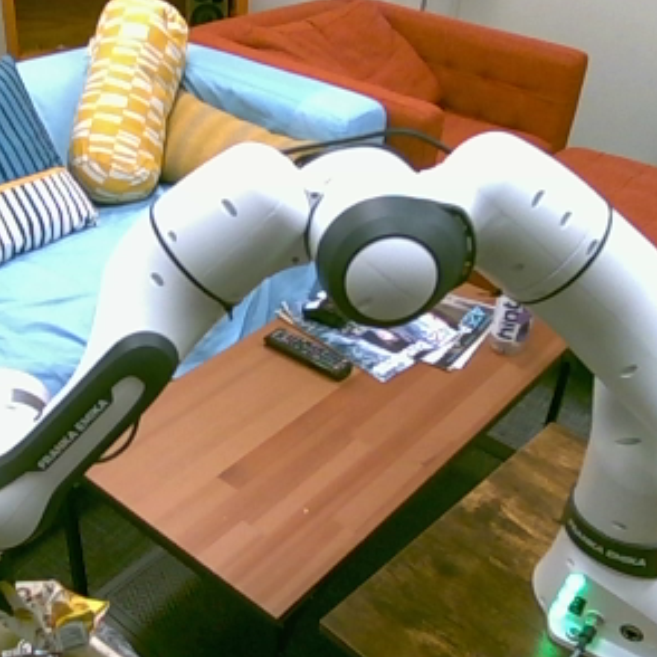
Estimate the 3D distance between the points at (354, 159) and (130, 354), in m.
0.249
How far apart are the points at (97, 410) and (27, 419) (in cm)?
11.0
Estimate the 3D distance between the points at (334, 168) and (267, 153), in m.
0.066
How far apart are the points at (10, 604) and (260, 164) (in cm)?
59.3
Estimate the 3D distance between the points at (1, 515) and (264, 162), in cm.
36.2
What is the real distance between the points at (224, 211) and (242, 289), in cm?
7.1
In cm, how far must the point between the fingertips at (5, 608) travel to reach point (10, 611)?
1.3
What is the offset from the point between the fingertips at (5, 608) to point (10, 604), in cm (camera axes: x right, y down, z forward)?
0.9, -0.9, -1.4
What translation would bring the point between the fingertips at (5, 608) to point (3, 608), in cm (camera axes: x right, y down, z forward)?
0.3, -0.6, -2.0
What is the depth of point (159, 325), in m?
0.724
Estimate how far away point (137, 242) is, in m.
0.735
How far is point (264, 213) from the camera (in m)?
0.701
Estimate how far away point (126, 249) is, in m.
0.743
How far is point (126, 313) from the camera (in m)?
0.722
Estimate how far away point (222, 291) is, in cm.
72.9
